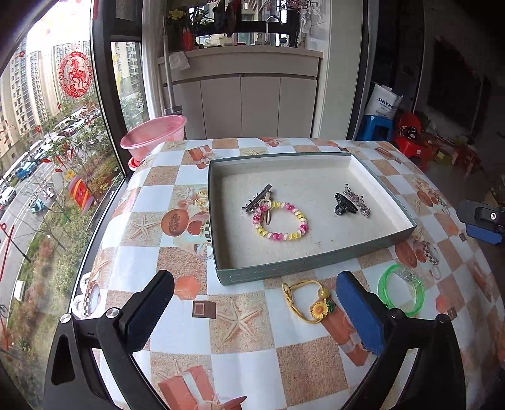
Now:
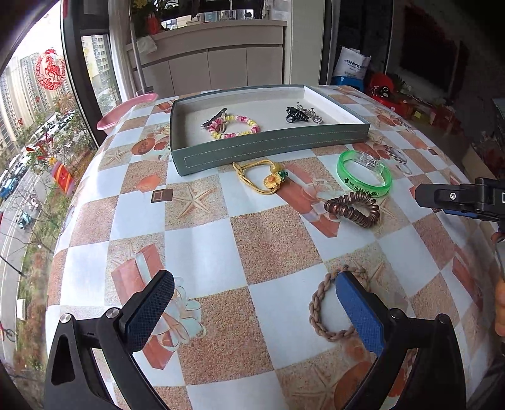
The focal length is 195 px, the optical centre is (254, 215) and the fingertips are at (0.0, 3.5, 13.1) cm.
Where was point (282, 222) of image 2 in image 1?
[322, 353]
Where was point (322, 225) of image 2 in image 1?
[354, 355]
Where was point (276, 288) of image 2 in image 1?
[308, 408]
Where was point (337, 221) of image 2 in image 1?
[368, 350]
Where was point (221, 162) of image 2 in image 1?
[267, 274]
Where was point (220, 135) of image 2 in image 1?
[266, 233]
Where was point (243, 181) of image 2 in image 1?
[291, 309]
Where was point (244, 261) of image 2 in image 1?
[285, 389]
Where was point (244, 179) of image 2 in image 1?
[293, 308]
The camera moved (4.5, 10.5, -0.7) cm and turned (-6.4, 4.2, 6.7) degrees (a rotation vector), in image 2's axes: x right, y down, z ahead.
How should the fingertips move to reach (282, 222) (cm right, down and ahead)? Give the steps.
Same point in image 1: (322, 353)
Lens distortion: too large to triangulate
Estimated depth: about 17.3 cm
Right of the camera = (x - centre x) * depth / focal length = (282 - 254) * 17.3 / 195 = 2.5 cm
Down from the camera = (y - centre y) * depth / focal length = (222 - 215) * 17.3 / 195 = 0.6 cm
From the fingertips = (right, down, depth) - fingertips = (2.5, 0.6, 17.3) - (0.0, 3.5, 13.1) = (2.5, -2.9, 4.2) cm
Is that point where the fingertips would close? no
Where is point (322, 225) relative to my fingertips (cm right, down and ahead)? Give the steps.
Same point in image 1: (354, 355)
Lens distortion: too large to triangulate
Estimated depth: about 17.0 cm
Right of the camera: about 6.1 cm
Down from the camera: about 0.8 cm
From the fingertips = (right, down, depth) - fingertips = (6.1, 0.8, 17.0) - (0.0, 3.5, 13.1) = (6.1, -2.7, 3.9) cm
Is that point where the fingertips would close? no
